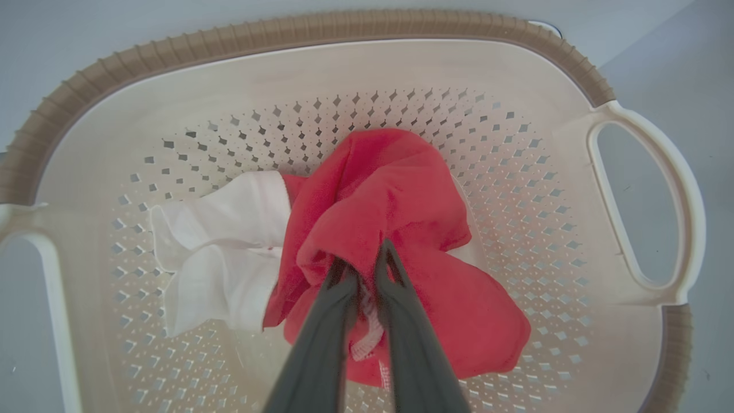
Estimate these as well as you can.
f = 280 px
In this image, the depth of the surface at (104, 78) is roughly 12.7 centimeters.
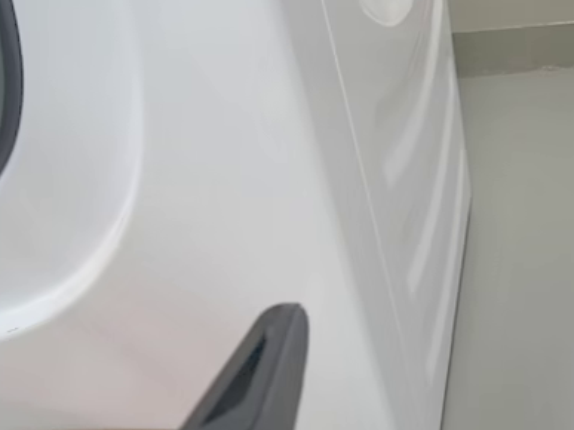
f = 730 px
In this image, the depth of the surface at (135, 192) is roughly 37.9 centimeters.
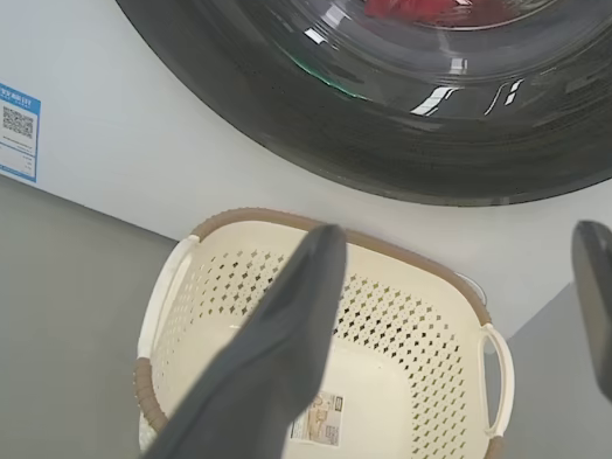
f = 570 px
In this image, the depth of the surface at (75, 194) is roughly 62.3 centimeters.
